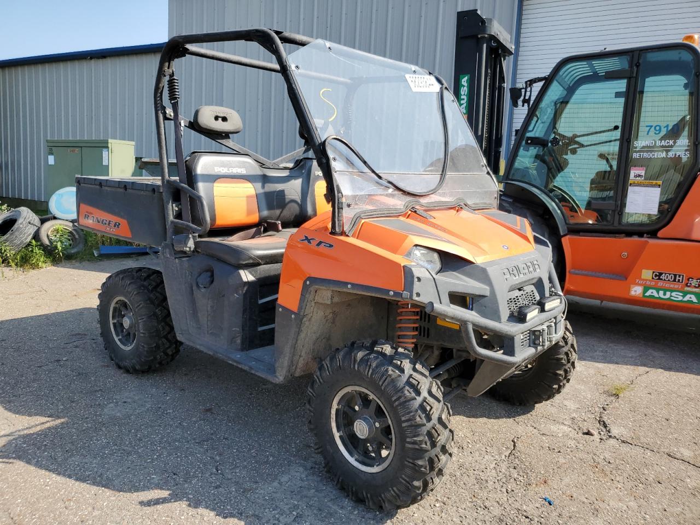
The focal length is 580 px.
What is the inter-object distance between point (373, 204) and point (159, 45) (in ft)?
34.3

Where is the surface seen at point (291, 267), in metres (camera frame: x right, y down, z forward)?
(-0.28, 0.02, 2.84)

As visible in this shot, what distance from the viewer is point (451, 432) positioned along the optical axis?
2.51 meters

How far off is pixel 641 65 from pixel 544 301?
3.21 m

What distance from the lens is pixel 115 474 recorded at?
9.37 feet

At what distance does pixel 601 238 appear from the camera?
512 cm

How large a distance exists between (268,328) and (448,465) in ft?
4.19

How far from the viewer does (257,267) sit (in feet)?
11.0

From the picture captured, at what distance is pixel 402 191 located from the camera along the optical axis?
3.05 meters

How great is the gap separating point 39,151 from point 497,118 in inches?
480

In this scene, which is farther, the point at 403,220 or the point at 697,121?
the point at 697,121

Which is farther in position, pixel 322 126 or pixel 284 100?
pixel 284 100

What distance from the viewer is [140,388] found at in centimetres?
391

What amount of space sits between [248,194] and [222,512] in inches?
78.7

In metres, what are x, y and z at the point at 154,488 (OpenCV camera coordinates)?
(-0.92, 1.07, 2.75)

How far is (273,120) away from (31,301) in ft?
18.5

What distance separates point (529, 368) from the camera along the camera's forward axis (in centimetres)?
356

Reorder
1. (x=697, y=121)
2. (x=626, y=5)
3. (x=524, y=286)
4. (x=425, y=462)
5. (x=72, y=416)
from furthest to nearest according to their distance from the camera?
1. (x=626, y=5)
2. (x=697, y=121)
3. (x=72, y=416)
4. (x=524, y=286)
5. (x=425, y=462)

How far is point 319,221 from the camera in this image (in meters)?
2.86

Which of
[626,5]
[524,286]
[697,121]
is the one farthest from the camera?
[626,5]

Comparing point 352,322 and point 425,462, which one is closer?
point 425,462

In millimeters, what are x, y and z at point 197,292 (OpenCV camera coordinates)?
(-916, 179, 3484)

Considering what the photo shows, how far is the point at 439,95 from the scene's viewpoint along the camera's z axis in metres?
3.56
